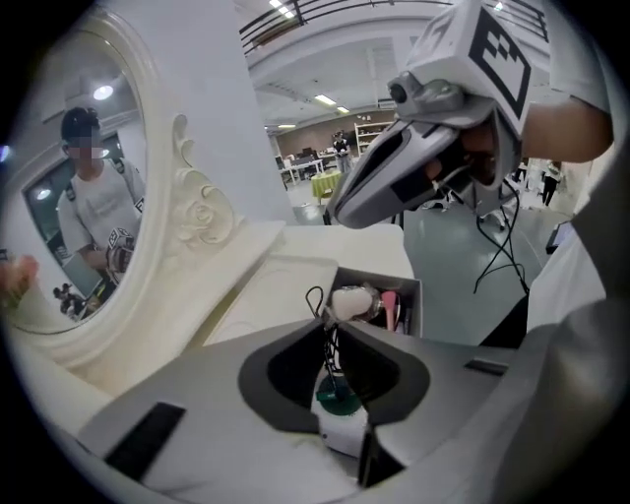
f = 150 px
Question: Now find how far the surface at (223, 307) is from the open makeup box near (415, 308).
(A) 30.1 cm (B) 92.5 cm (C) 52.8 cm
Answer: A

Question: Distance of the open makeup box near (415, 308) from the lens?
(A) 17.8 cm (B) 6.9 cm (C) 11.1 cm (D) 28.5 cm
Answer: A

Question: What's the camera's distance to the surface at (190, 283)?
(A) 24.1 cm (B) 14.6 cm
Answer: A

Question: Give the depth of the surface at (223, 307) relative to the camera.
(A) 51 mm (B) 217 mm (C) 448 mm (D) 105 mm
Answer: B

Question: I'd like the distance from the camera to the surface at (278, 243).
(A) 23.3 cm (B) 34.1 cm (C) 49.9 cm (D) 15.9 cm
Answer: B

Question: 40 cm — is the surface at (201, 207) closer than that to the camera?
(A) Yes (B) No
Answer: A

